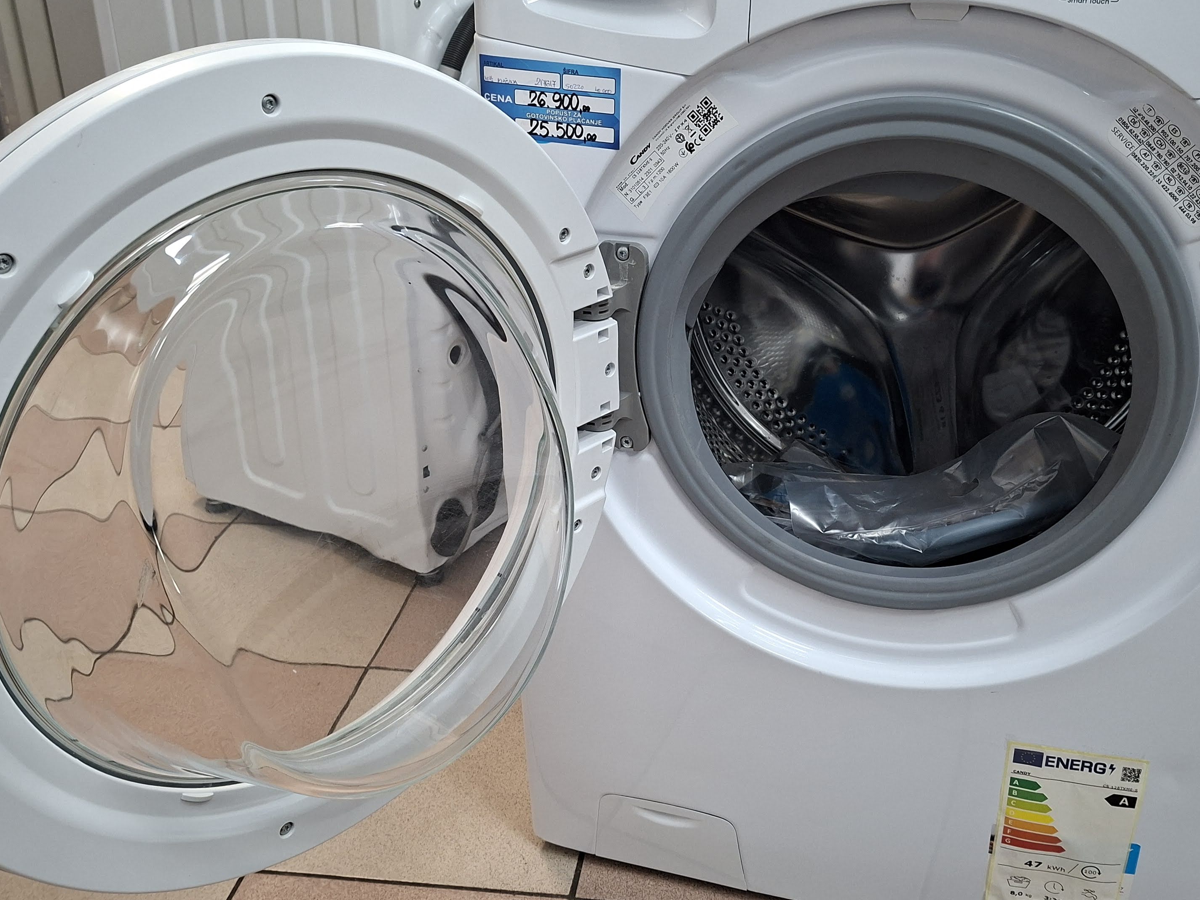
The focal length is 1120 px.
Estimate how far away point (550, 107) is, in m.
0.762
